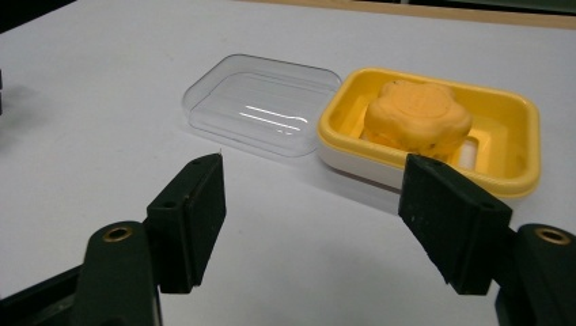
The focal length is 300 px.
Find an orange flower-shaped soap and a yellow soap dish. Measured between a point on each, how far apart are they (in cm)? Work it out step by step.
Orange flower-shaped soap: pixel (416, 116), depth ≈ 18.0 cm
Yellow soap dish: pixel (512, 136), depth ≈ 19.8 cm
Gap across the image ≈ 7.4 cm
Depth gap = 19.8 - 18.0 = 1.8 cm
Total distance = √(gap across the image² + depth gap²) = √(7.4² + 1.8²) = 7.6 cm
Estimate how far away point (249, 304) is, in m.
0.159
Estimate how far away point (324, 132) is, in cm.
19.5
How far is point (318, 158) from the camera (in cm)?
22.6
